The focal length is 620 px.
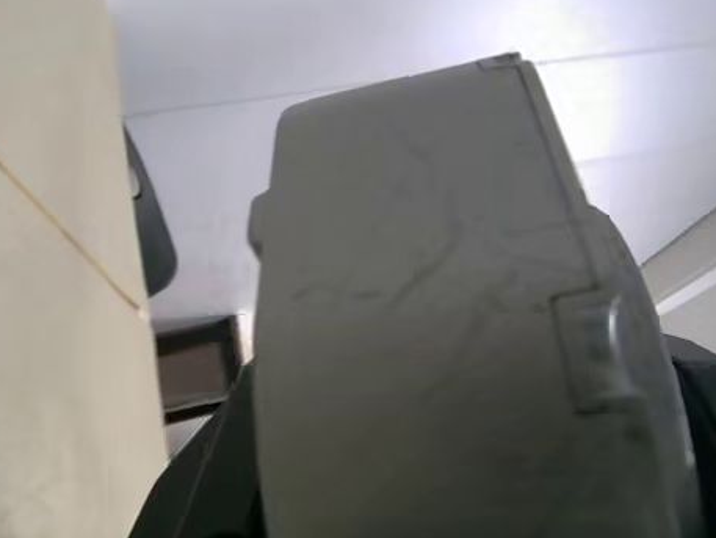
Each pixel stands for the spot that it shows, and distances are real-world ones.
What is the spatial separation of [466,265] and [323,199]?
1.9cm

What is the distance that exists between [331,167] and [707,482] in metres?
0.055

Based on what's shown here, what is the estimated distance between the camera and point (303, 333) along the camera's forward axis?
0.063 meters

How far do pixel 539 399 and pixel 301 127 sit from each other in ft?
0.147

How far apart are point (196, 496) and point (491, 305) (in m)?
0.036

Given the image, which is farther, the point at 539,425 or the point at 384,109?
the point at 384,109

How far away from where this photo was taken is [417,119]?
0.077 m

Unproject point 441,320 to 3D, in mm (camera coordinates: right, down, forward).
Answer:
(8, 5, 61)

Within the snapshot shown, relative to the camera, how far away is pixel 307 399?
61 millimetres

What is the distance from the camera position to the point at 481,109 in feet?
0.248

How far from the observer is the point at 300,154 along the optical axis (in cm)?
7.7

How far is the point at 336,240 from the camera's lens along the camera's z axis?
2.68 inches

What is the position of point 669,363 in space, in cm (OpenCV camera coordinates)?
(3.3, 1.0, 6.2)

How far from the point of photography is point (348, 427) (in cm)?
6.0

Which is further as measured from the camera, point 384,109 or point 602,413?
point 384,109

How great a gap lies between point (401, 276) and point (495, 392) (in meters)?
0.015

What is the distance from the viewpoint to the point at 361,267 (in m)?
0.066

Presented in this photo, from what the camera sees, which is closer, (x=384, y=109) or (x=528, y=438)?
(x=528, y=438)

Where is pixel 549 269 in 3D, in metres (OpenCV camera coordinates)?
(0.020, 0.000, 0.062)

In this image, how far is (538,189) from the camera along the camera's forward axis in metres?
0.068
